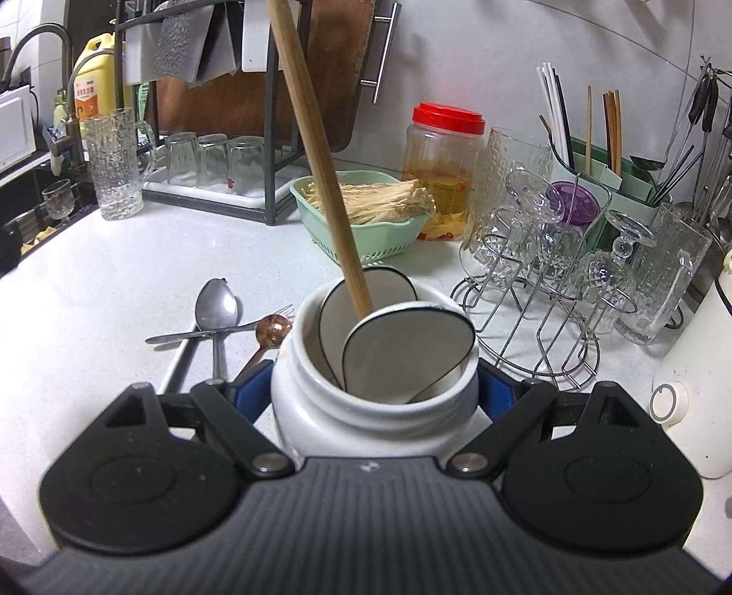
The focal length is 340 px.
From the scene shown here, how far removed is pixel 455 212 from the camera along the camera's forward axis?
0.42 m

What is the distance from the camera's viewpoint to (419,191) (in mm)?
324

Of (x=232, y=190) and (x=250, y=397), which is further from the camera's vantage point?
(x=232, y=190)

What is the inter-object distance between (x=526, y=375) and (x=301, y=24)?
0.46 m

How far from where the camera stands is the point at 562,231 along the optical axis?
0.875 feet

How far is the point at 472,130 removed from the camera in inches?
14.20

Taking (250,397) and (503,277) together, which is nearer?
(250,397)

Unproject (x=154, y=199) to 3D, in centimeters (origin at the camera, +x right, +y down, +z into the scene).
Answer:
(-34.2, -12.8, 44.4)

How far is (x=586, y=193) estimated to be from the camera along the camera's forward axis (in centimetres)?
26.6

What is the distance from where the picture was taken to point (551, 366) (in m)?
0.27

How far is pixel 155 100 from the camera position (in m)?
0.42

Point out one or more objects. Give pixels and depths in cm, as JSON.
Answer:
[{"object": "white jar", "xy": [366, 412], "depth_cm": 8.5}]

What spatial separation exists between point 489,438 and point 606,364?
318 millimetres

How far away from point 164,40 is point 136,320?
376 millimetres

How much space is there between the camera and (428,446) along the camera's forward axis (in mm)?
90

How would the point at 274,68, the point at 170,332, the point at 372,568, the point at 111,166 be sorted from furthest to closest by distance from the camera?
the point at 111,166 → the point at 274,68 → the point at 170,332 → the point at 372,568

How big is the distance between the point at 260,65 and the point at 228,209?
0.642ft

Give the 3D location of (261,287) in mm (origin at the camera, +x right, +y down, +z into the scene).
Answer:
(-108, 6, 320)
